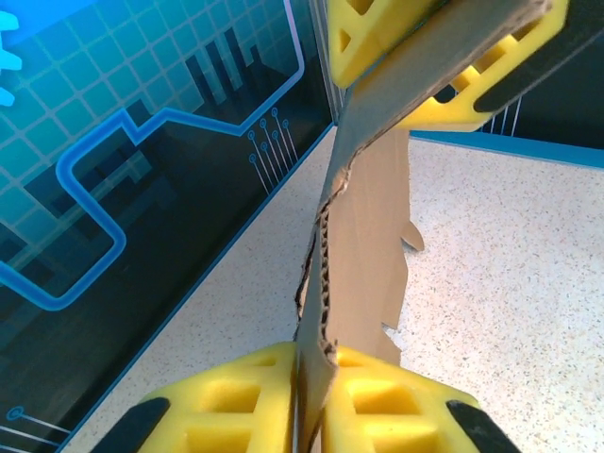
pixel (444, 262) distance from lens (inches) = 21
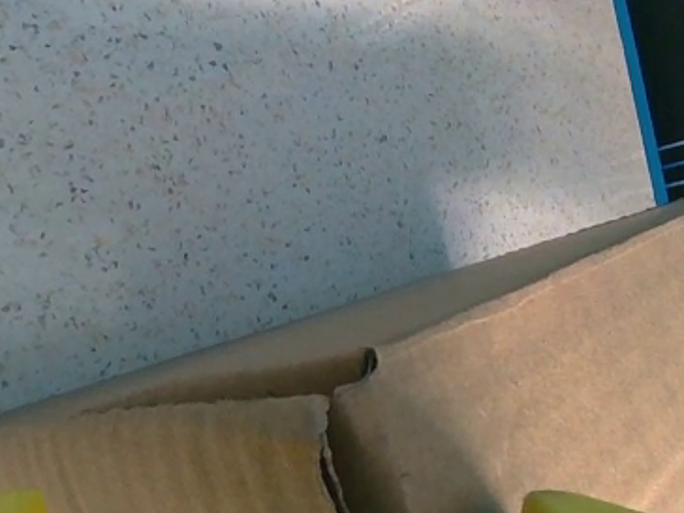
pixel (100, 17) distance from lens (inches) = 10
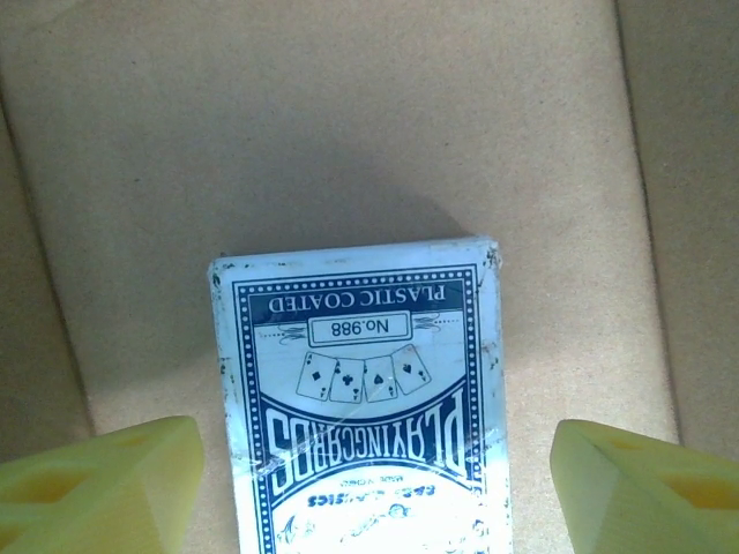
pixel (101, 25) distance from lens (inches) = 4
